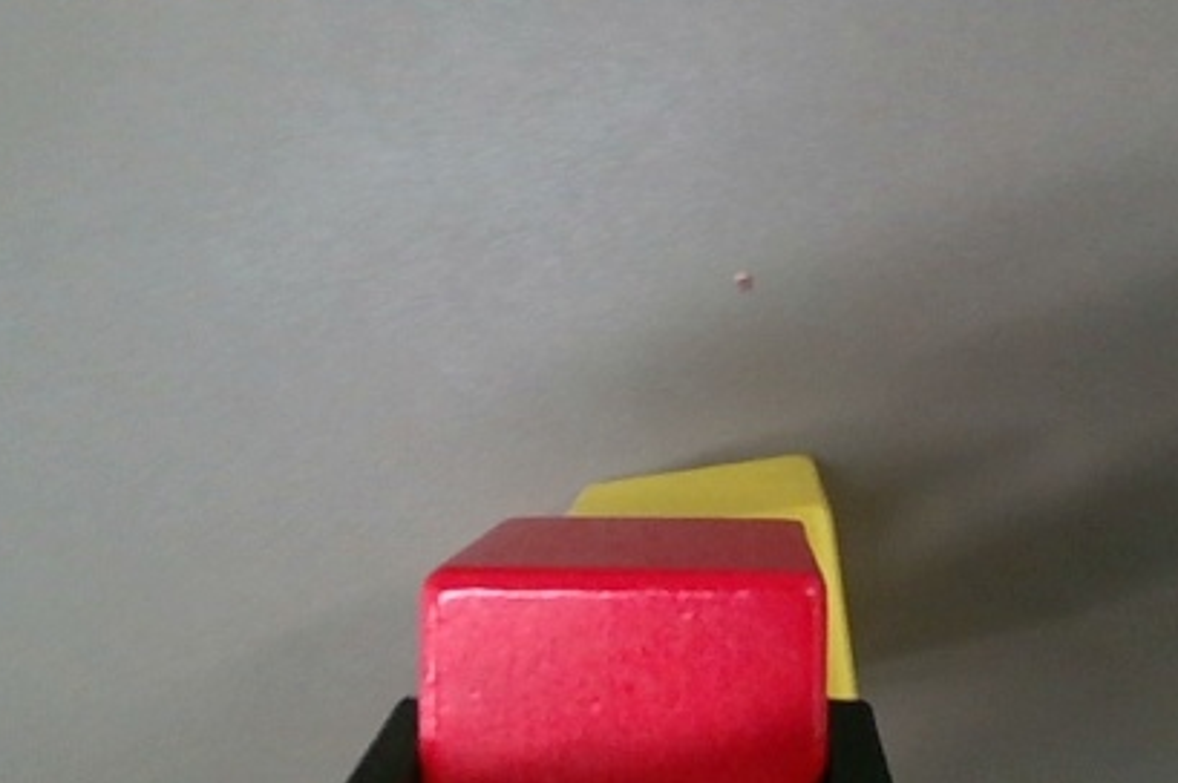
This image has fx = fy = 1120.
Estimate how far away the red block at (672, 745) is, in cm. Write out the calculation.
Real size ≈ 4.9 cm
Opposite edges: (419, 745), (828, 745)
Apparent size = 828 − 419 = 409 px
Distance from the camera = focal length × real size ÷ apparent size = 1120 × 4.9 ÷ 409 = 13.4 cm
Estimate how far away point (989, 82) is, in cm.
22.9
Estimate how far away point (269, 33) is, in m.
0.23
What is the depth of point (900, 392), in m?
0.24
